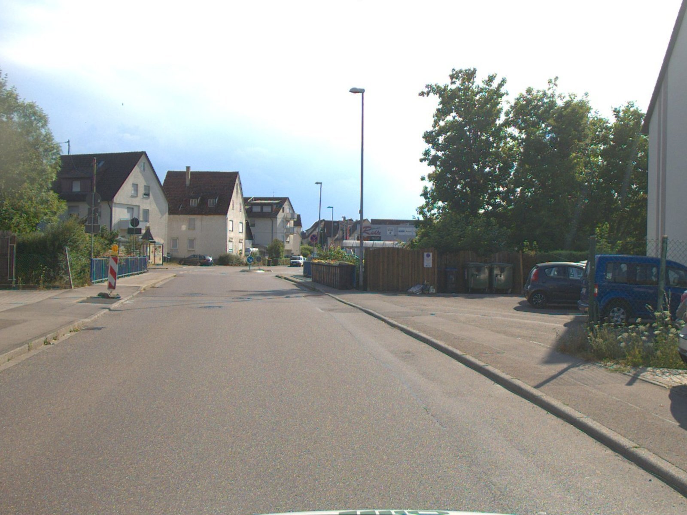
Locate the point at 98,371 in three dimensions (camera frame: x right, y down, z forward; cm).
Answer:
(-348, 154, 993)

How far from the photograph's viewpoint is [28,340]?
1223cm

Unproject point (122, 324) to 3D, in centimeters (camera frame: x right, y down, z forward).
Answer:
(-516, 149, 1629)

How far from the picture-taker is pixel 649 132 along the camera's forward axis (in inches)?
1146

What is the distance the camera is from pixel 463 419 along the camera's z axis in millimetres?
7091

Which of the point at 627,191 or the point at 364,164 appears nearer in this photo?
the point at 364,164

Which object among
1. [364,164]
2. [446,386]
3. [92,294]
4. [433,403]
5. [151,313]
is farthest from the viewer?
[364,164]

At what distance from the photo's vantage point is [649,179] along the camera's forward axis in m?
29.0

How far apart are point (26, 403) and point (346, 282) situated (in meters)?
21.7

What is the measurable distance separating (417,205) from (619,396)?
37022mm

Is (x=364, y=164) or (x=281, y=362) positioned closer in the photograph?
(x=281, y=362)

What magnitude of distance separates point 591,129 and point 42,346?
1515 inches

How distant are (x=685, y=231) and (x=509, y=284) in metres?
8.06

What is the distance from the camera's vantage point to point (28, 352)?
10953 millimetres

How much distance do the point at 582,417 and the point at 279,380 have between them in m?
3.95

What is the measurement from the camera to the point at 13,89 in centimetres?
4022

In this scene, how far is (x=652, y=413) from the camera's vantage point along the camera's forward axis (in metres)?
6.80

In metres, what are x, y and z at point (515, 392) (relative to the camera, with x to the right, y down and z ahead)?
(2.04, 1.54, 8.23)

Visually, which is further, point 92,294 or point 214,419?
point 92,294

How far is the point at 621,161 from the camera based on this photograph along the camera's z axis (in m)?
39.1

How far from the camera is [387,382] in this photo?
29.9ft

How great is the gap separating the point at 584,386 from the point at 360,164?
2170cm

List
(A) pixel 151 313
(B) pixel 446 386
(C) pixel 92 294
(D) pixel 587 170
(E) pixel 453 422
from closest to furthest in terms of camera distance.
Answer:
(E) pixel 453 422 < (B) pixel 446 386 < (A) pixel 151 313 < (C) pixel 92 294 < (D) pixel 587 170
